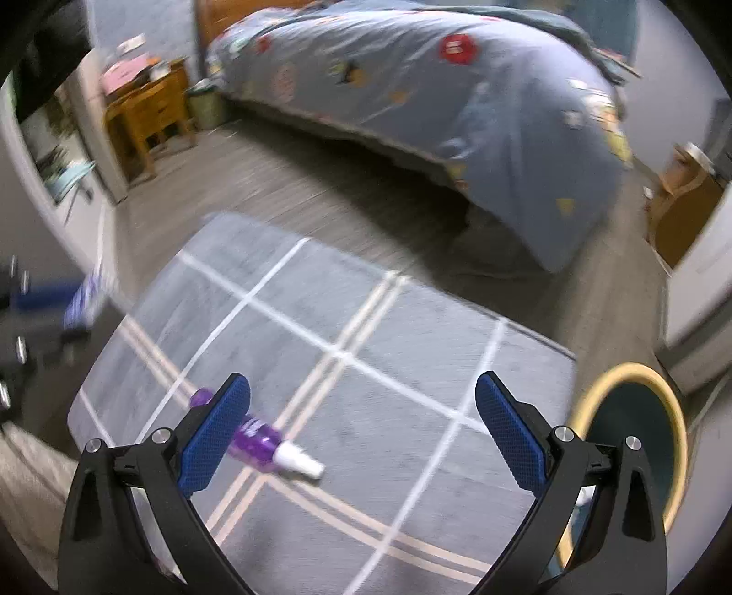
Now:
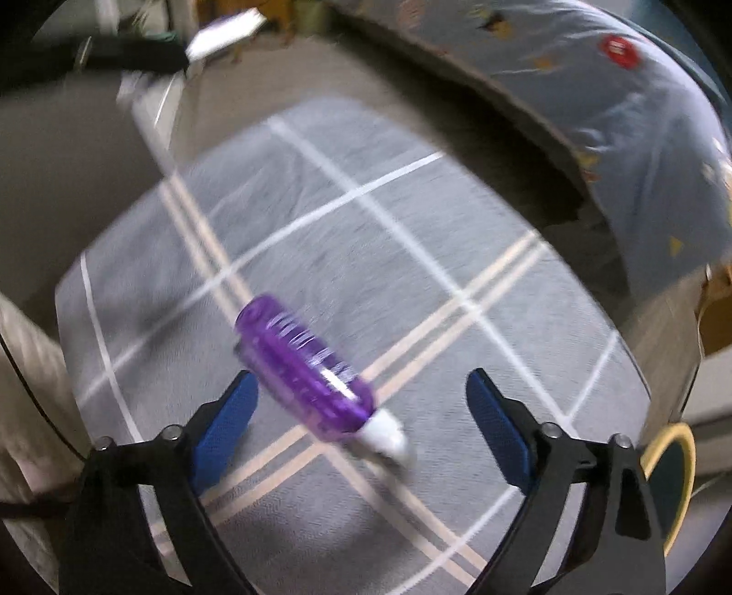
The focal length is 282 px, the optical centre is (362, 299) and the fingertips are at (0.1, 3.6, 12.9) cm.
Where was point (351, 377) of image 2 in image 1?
[258, 426]
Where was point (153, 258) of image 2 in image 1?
[131, 381]
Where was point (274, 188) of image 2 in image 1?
[194, 312]
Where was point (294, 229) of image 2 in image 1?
[213, 339]
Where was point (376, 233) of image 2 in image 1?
[265, 324]
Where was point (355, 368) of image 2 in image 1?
[266, 421]
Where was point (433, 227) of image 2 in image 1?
[305, 304]
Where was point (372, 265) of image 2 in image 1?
[266, 348]
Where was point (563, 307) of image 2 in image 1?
[432, 323]
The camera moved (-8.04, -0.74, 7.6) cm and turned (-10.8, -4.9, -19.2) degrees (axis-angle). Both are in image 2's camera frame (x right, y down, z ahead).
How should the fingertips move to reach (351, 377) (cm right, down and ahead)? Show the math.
In image 1: (258, 426)
Lens distortion: too large to triangulate
Depth ≈ 14.2 cm
Right of the camera = (x − centre x) × depth / focal length = (351 − 362) × 14.2 / 282 = -0.6 cm
Down from the camera = (y − centre y) × depth / focal length = (377 − 299) × 14.2 / 282 = 3.9 cm
Offset = (right, down, depth) − fingertips = (-0.6, 3.9, 14.2) − (0.1, 3.6, 12.9) = (-0.7, 0.3, 1.3) cm
Between the fingers? maybe
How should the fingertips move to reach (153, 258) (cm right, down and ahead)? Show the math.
In image 1: (131, 381)
Lens distortion: too large to triangulate
Depth ≈ 18.0 cm
Right of the camera ≈ -16.8 cm
Down from the camera ≈ -3.3 cm
Offset = (right, down, depth) − fingertips = (-16.8, -3.3, 18.0) − (0.1, 3.6, 12.9) = (-16.9, -6.9, 5.1) cm
Between the fingers? no
